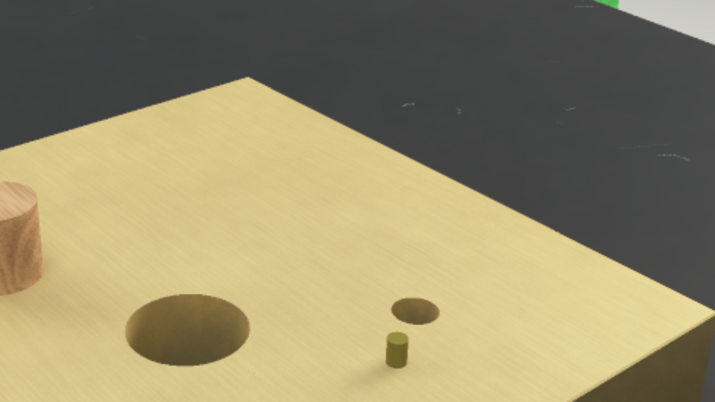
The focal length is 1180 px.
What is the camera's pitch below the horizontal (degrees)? 29 degrees
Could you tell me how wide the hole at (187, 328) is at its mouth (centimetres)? 3 centimeters
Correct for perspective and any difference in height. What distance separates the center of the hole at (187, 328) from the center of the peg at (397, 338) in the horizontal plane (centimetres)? 6 centimeters
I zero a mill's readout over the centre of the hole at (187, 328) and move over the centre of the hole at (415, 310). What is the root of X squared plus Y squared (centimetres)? 6 centimeters
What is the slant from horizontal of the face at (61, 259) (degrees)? 0 degrees
